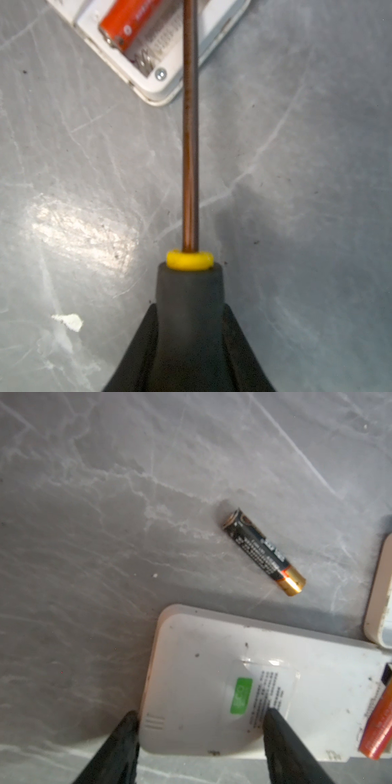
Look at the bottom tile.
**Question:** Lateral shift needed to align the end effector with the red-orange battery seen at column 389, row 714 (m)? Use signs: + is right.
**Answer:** 0.089

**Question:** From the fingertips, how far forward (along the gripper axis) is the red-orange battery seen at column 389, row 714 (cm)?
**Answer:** 1.0

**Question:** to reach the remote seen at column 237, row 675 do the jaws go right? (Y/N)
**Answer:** Y

